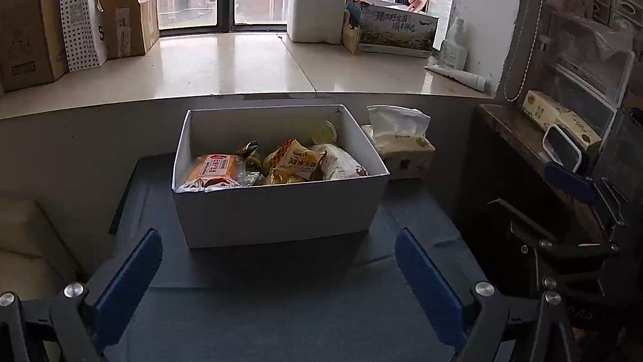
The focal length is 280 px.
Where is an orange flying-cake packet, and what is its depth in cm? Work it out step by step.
Position in the image: (294, 158)
Endpoints: (276, 151), (316, 168)
Span in the image = √((316 − 276)² + (168 − 151)²) = 43 px
Real span ≈ 7.1 cm
Distance = focal length × real span ÷ span in the image = 280 × 7.1 ÷ 43 = 46.2 cm
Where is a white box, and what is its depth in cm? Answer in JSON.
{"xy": [315, 209], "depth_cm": 37.8}
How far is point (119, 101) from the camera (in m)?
0.490
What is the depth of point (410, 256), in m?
0.097
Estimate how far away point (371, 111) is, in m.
0.511
